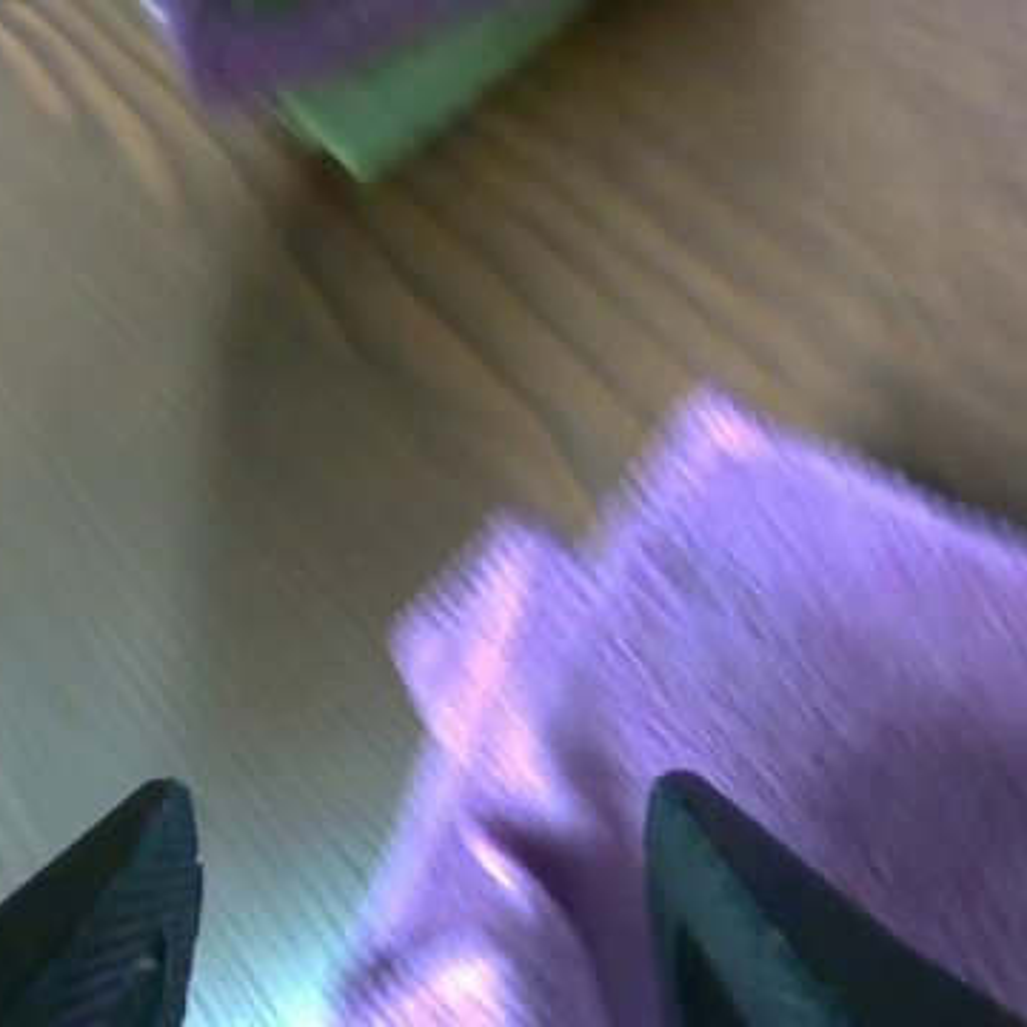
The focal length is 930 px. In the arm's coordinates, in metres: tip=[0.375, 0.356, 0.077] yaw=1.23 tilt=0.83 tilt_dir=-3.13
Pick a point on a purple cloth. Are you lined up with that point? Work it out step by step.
Purple cloth: at (1014, 723)
Going straight down, the gripper lands at: (570, 844)
Error right in the image ≈ 0.074 m
Error up in the image ≈ 0.019 m
Image right, in the arm's axes = (cos(yaw), sin(yaw)) = (cos(1.23), sin(1.23)) = (0.334, 0.942)
Image up, in the arm's axes = (-sin(yaw), cos(yaw)) = (-0.942, 0.334)
Move = error right × image right + error up × image up = 0.074 × (0.334, 0.942) + 0.019 × (-0.942, 0.334) = (0.007, 0.076) m
New position = tip + move = (0.375, 0.356) + (0.007, 0.076) = (0.382, 0.432) m
Length of the move = √(0.007² + 0.076²) = 0.076 m
Lined up (within 0.02 m)? 0.076 ≥ 0.02, so no
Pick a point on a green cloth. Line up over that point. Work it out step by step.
Green cloth: at (366, 115)
Going straight down, the gripper lands at: (570, 844)
Error right in the image ≈ -0.037 m
Error up in the image ≈ 0.163 m
Image right, in the arm's axes = (cos(yaw), sin(yaw)) = (cos(1.23), sin(1.23)) = (0.334, 0.942)
Image up, in the arm's axes = (-sin(yaw), cos(yaw)) = (-0.942, 0.334)
Move = error right × image right + error up × image up = -0.037 × (0.334, 0.942) + 0.163 × (-0.942, 0.334) = (-0.166, 0.020) m
New position = tip + move = (0.375, 0.356) + (-0.166, 0.020) = (0.209, 0.376) m
Length of the move = √((-0.166)² + 0.020²) = 0.167 m
Lined up to begin with (within 0.02 m)? 0.167 ≥ 0.02, so no
